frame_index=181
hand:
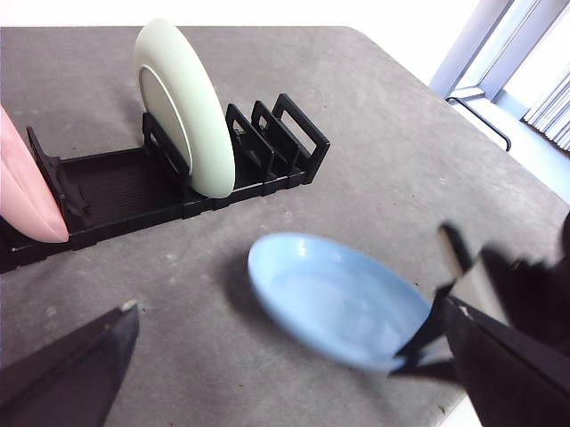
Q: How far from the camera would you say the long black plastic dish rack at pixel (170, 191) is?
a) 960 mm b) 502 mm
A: b
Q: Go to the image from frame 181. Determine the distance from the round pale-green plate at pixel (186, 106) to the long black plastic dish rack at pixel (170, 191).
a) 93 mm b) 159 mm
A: b
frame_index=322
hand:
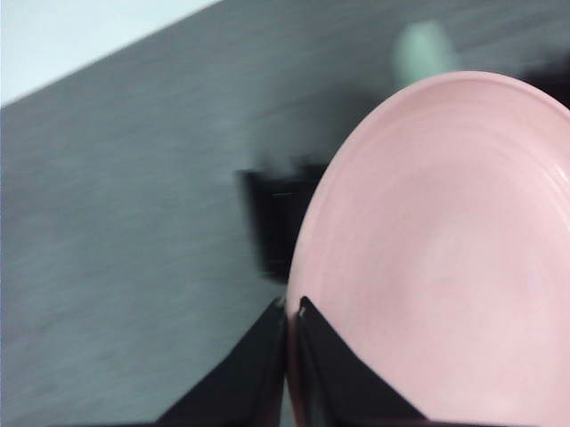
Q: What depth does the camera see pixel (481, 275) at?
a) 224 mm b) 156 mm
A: b
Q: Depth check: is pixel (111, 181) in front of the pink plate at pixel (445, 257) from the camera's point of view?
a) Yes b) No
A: b
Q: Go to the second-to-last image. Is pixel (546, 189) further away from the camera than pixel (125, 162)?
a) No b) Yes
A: b
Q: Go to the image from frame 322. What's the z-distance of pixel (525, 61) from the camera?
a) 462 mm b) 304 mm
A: a
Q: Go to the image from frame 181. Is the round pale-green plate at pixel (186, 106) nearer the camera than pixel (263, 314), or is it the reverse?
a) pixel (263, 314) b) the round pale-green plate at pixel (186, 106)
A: b
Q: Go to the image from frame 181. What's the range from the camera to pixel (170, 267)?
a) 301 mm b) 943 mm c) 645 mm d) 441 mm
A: d
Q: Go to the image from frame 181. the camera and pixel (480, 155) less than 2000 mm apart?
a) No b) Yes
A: b
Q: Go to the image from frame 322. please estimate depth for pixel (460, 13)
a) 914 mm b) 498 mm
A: b
